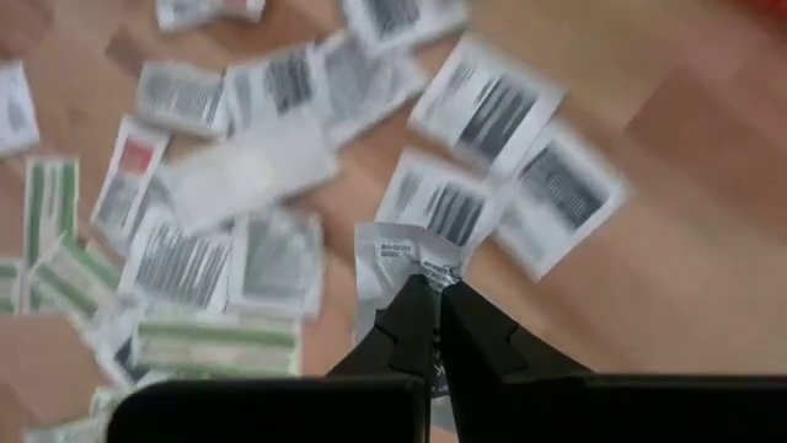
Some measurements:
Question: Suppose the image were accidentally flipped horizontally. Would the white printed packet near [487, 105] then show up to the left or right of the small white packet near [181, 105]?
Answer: Left.

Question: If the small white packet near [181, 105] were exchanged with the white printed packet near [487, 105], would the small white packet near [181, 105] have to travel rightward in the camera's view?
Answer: Yes.

